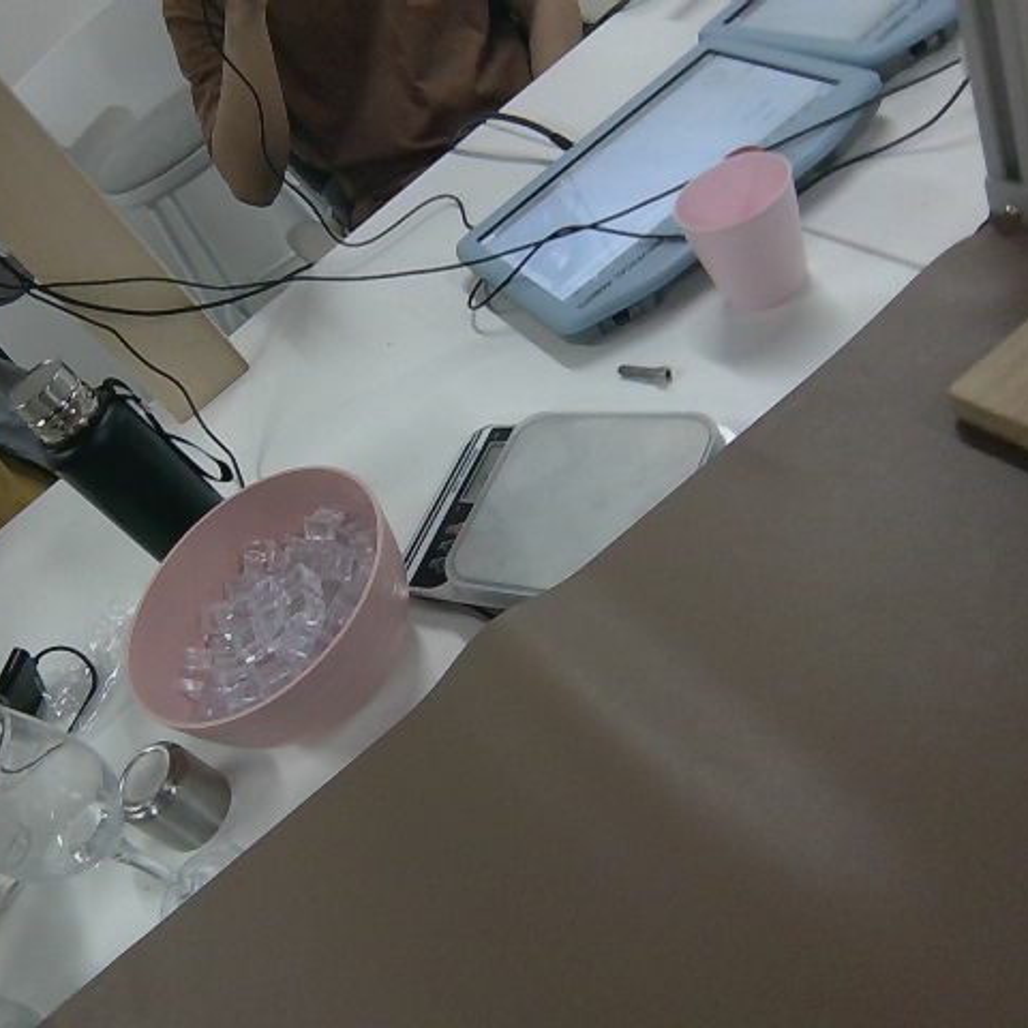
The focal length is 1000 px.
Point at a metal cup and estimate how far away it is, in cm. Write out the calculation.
Pixel: (178, 797)
Edges: (127, 767), (221, 823)
Span in the image = √((221 - 127)² + (823 - 767)²) = 109 px
Real span ≈ 6.9 cm
Depth = focal length × real span / span in the image = 1000 × 6.9 / 109 = 63.3 cm
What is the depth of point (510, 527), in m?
0.624
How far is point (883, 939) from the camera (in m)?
0.319
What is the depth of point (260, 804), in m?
0.635
